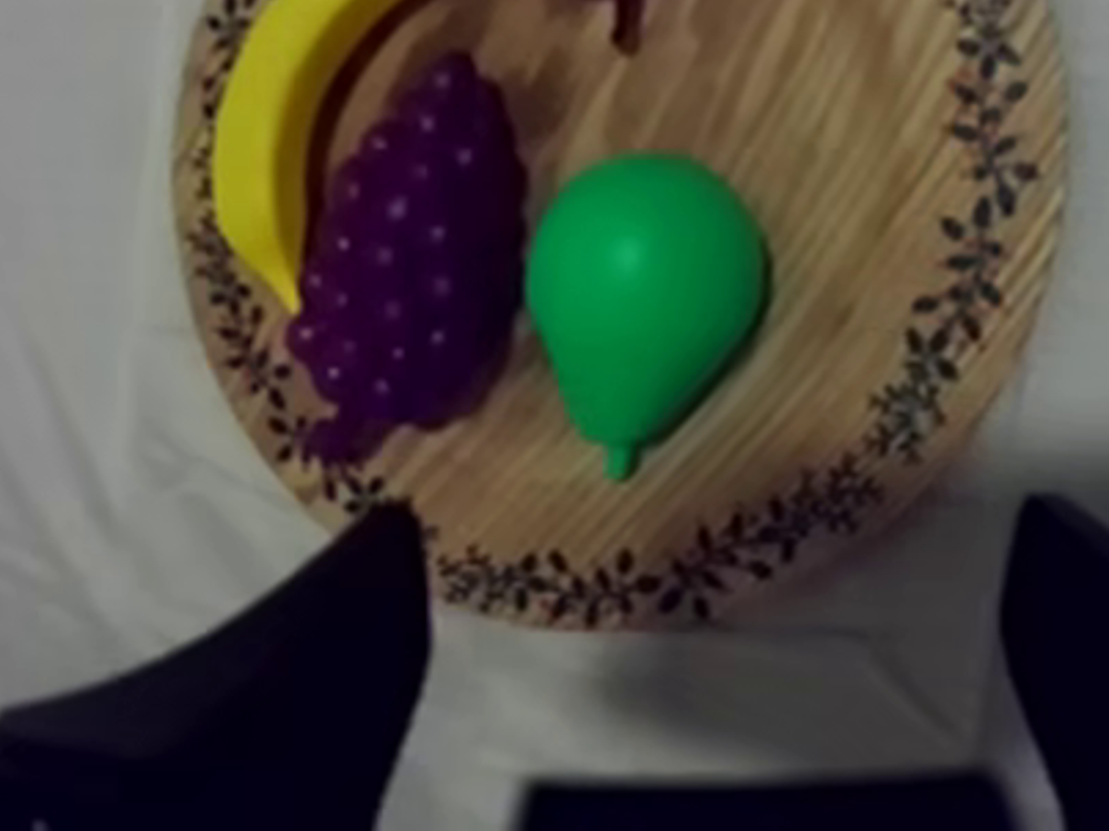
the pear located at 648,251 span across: 7 cm.
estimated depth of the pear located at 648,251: 29 cm.
